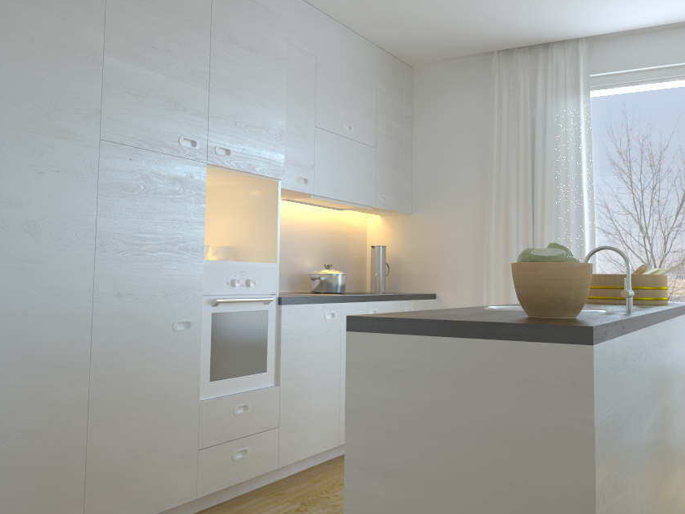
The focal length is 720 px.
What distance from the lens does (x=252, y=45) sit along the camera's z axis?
3453 millimetres

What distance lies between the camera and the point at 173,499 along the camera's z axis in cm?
300

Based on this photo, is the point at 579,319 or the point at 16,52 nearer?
the point at 579,319

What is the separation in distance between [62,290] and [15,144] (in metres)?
0.53

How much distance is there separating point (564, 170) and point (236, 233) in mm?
2370

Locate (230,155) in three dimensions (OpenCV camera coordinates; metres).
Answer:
(-0.52, -0.47, 3.31)

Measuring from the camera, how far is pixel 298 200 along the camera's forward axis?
4539mm

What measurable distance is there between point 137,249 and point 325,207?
225cm

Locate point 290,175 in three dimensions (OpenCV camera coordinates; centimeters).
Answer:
(-30, -46, 409)

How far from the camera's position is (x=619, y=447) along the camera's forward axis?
1769 mm

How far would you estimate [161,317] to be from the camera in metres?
2.94

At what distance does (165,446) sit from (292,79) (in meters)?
2.18

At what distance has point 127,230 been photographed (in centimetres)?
277

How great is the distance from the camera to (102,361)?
2.67 meters

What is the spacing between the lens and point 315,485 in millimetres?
3718

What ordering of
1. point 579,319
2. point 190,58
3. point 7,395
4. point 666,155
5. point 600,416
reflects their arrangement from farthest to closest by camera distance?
point 666,155 > point 190,58 > point 7,395 > point 579,319 > point 600,416

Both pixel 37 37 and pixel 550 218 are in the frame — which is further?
pixel 550 218

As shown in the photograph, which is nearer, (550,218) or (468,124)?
(550,218)

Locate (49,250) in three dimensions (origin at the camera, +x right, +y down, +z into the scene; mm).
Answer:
(-1009, -23, 2467)

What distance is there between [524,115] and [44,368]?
12.2 feet

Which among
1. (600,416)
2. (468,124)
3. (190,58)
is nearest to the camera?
(600,416)

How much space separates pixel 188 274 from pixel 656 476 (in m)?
1.91

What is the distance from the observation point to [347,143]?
4664mm
